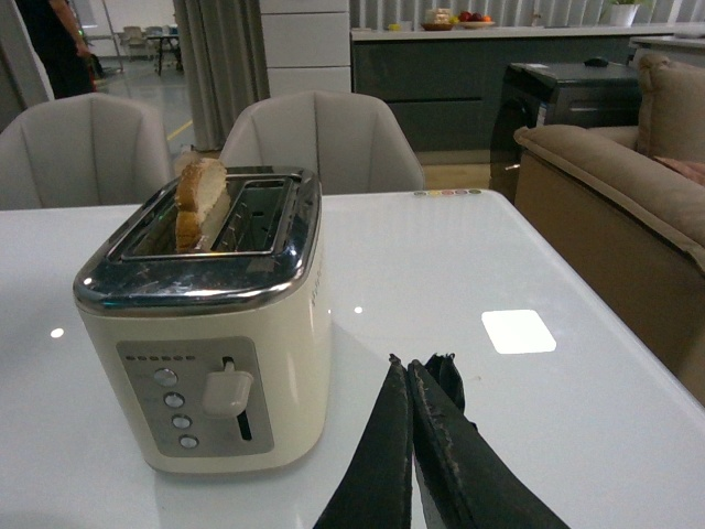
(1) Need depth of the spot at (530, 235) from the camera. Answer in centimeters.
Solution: The camera is 72.3 centimeters from the spot at (530, 235).
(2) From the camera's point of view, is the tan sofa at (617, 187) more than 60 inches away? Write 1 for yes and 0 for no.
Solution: 0
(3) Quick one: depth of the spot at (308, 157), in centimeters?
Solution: Somewhere near 106.8 centimeters.
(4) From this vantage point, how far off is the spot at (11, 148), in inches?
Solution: It's 39.2 inches away.
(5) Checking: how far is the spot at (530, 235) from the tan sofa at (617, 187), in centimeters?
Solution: It's about 65.8 centimeters.
